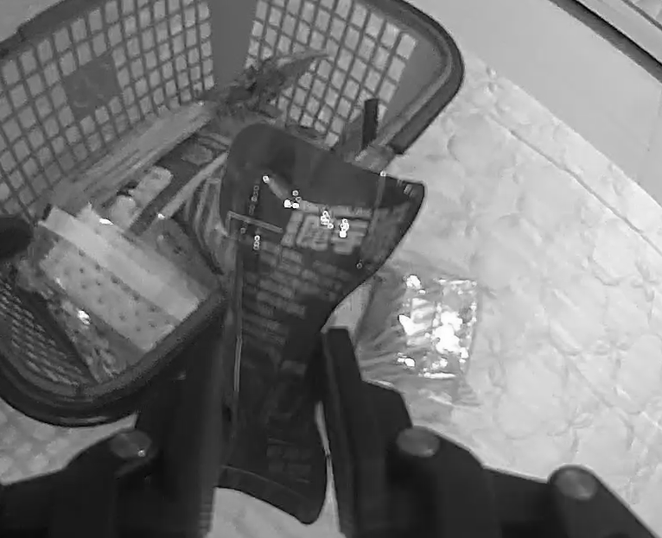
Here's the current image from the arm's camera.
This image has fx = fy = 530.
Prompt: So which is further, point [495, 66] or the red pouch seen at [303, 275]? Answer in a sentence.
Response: Point [495, 66] is the more distant one.

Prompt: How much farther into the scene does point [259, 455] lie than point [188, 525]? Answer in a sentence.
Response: It's 44 millimetres farther away.

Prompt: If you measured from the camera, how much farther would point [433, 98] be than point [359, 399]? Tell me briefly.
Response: About 107 millimetres.

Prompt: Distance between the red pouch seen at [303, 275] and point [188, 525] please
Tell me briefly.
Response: Best guess: 62 millimetres.

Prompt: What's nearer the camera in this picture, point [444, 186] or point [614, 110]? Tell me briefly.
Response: point [444, 186]

